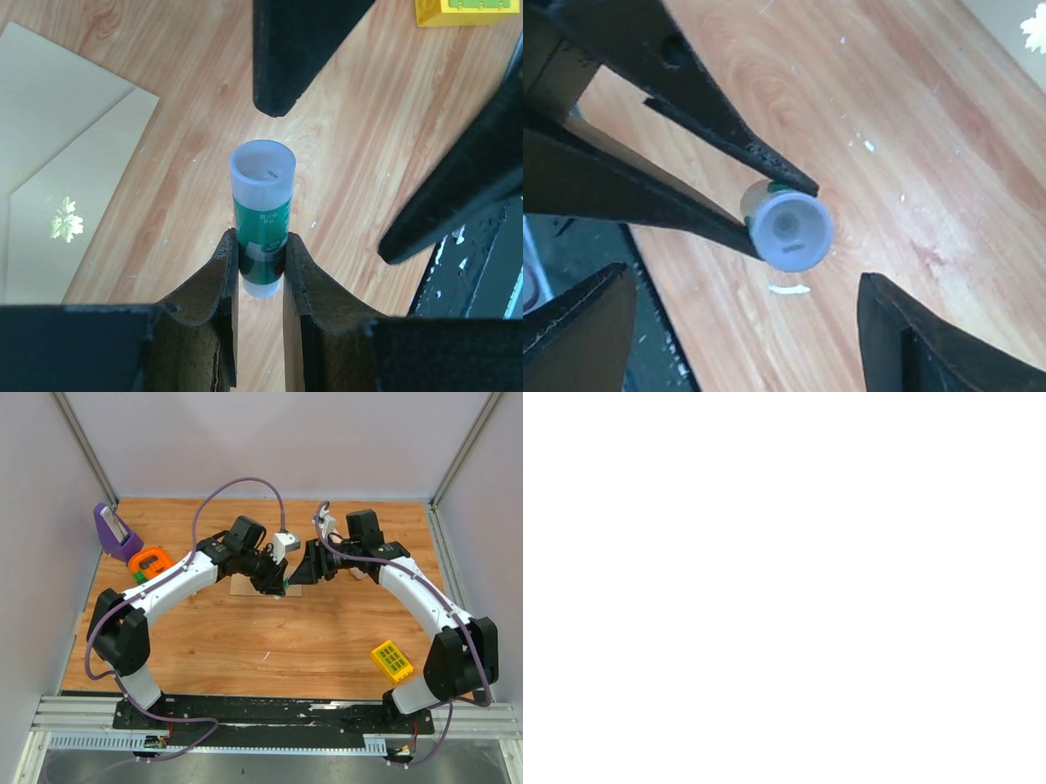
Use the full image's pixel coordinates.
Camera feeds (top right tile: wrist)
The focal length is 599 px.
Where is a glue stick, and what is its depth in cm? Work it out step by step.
Position in the image: (789, 228)
Edges: (770, 264), (798, 191)
Size in the image = √((798 - 770)² + (264 - 191)²) = 78 px
Physical size ≈ 1.9 cm
Distance = focal length · physical size / size in the image = 599 · 1.9 / 78 = 14.6 cm
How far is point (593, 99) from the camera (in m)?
0.545
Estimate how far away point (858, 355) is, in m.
0.354
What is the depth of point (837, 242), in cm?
36.7
